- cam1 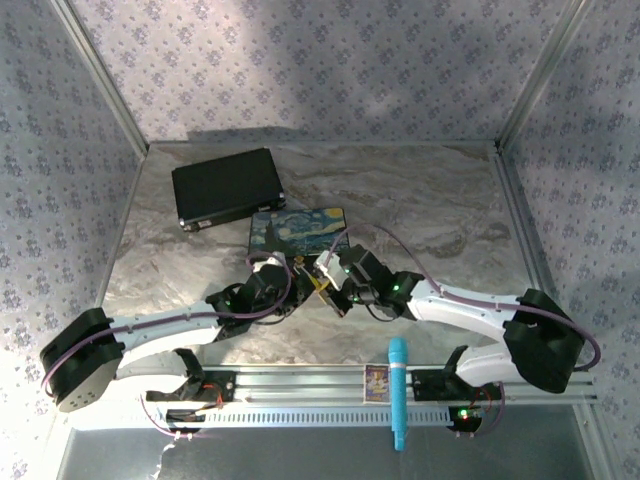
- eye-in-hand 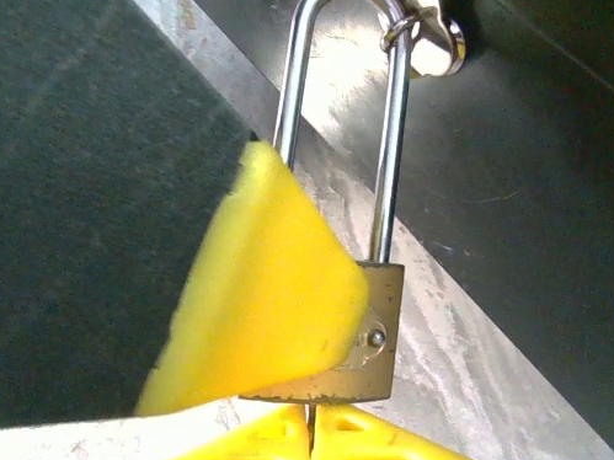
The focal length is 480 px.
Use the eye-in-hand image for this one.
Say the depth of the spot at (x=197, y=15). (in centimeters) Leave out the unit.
25.3
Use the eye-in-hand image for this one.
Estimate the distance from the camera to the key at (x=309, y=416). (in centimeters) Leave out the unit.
8.4
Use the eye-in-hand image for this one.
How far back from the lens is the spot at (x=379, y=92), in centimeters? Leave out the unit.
14.2
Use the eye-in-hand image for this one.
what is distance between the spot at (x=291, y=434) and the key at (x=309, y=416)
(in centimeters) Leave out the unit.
0.9
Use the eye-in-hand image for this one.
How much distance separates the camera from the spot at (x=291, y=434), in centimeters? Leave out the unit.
7.6
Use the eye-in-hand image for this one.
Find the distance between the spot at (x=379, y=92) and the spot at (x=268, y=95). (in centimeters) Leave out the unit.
9.7
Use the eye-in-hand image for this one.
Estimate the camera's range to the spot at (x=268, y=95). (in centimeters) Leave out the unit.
22.8
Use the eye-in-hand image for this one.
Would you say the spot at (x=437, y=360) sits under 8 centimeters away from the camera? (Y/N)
N
